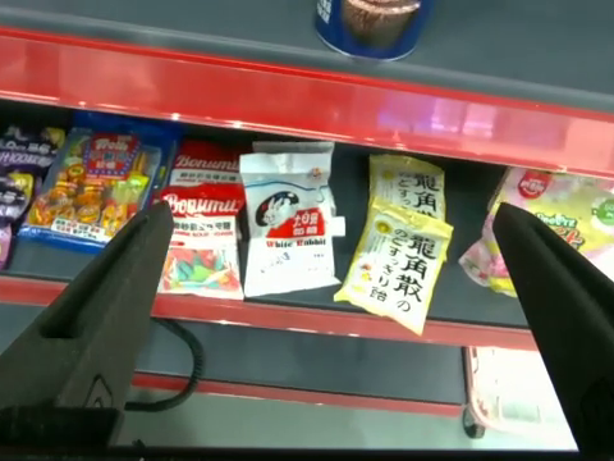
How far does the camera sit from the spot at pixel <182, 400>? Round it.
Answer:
0.89 m
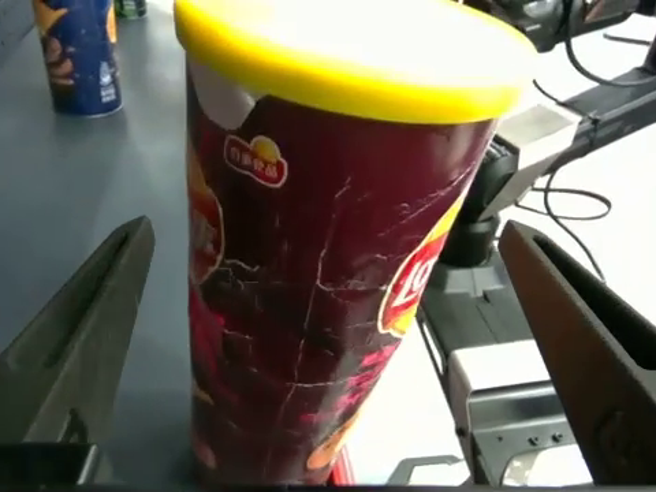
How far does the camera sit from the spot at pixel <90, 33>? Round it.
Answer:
0.38 m
